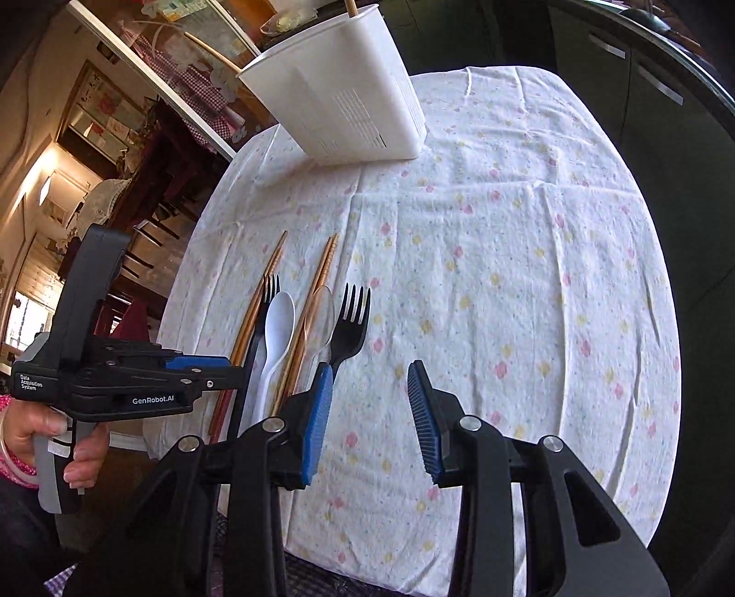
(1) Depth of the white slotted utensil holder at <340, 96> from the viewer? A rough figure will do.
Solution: About 20 centimetres from the camera.
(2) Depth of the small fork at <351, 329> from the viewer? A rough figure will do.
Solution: About 21 centimetres from the camera.
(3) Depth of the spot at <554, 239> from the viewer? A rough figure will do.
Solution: About 17 centimetres from the camera.
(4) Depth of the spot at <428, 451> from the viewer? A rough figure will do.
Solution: About 8 centimetres from the camera.
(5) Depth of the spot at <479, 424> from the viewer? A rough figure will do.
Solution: About 7 centimetres from the camera.
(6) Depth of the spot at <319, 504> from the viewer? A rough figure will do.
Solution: About 17 centimetres from the camera.
